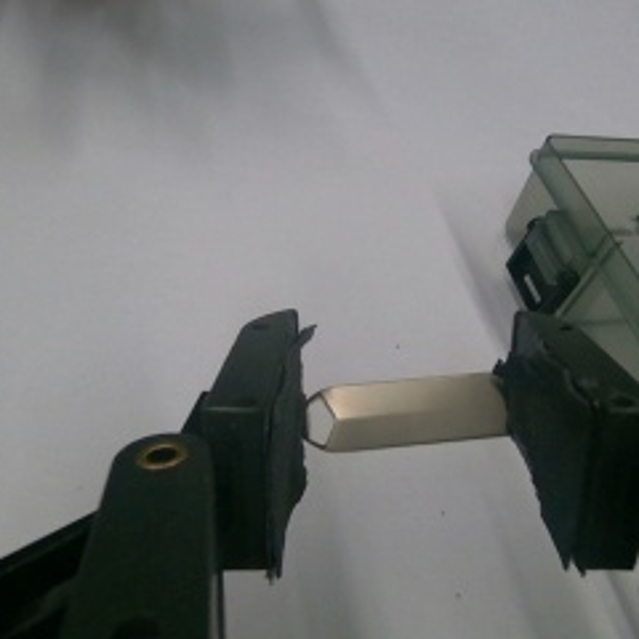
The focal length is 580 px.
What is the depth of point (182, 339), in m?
0.170
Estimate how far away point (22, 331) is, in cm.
16.2
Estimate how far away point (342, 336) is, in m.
0.181
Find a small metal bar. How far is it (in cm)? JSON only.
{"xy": [406, 408], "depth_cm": 9.0}
